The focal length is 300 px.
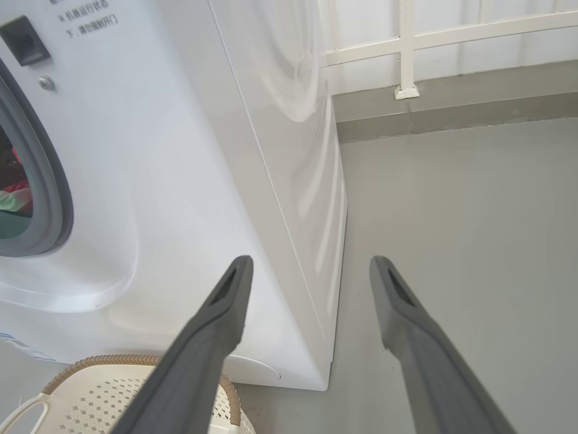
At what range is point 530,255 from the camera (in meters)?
0.515

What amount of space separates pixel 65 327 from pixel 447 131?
1.052m

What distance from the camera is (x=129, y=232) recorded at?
0.814 feet

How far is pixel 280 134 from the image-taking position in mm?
275

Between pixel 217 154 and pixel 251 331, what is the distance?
207 mm

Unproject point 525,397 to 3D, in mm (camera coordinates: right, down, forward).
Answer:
(314, 238, 350)

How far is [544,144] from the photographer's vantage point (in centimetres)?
75.5

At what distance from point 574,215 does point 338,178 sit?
0.482 meters

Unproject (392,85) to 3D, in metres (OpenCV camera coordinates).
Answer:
(0.376, -0.473, 1.092)

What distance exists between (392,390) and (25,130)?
1.619 feet

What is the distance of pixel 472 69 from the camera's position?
105.1 centimetres

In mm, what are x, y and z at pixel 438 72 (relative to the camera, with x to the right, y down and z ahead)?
(540, -523, 1084)

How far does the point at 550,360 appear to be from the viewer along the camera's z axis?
37.6cm

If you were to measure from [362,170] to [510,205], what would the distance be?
1.251 feet

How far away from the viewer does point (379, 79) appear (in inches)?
42.84

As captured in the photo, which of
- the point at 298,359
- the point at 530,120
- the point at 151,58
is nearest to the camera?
the point at 151,58

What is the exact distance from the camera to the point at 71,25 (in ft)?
0.467

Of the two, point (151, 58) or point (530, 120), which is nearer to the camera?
point (151, 58)

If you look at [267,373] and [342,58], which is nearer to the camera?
[267,373]

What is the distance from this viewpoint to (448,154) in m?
0.831

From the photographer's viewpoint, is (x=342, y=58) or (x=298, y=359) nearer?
(x=298, y=359)

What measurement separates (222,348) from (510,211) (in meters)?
0.725

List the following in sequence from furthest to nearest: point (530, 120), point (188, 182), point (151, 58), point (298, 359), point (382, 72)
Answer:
point (382, 72)
point (530, 120)
point (298, 359)
point (188, 182)
point (151, 58)
